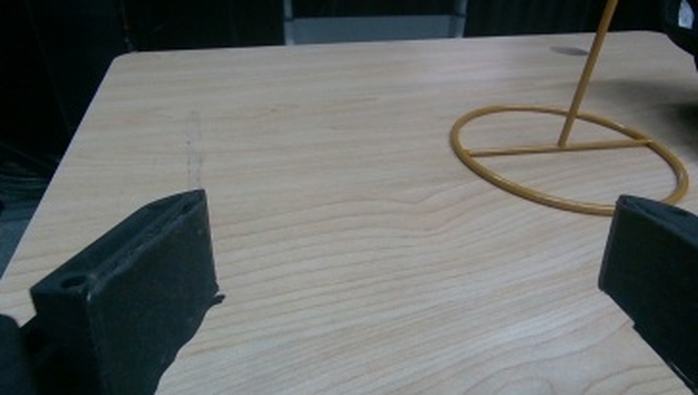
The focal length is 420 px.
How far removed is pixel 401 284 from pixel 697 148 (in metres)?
0.284

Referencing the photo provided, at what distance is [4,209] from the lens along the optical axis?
50.26 inches

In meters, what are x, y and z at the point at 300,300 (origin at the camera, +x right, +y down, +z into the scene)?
(-0.021, 0.045, 0.182)

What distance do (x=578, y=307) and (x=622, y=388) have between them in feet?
0.125

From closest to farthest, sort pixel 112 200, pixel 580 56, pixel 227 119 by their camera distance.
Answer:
pixel 112 200 < pixel 227 119 < pixel 580 56

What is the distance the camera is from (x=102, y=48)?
127.9 centimetres

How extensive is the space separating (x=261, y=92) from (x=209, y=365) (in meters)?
0.281

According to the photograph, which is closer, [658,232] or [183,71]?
[658,232]

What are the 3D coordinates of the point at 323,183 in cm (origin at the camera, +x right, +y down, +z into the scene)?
(-1.6, -0.9, 26.0)

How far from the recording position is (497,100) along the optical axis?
0.383m

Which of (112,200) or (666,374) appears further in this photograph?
(112,200)

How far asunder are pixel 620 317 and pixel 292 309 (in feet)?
0.462

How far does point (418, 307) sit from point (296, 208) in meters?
0.094

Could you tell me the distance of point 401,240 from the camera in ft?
0.705

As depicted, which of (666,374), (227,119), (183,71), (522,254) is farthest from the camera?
(183,71)

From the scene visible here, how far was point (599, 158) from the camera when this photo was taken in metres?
0.292

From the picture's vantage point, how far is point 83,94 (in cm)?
133.0

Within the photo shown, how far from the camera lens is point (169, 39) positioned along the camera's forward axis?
6.039ft

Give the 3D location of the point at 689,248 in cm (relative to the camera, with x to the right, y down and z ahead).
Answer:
(5.9, 0.9, 6.8)

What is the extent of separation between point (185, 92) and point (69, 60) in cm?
115.4

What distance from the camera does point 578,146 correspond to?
0.990 feet

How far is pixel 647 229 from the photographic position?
0.254 feet
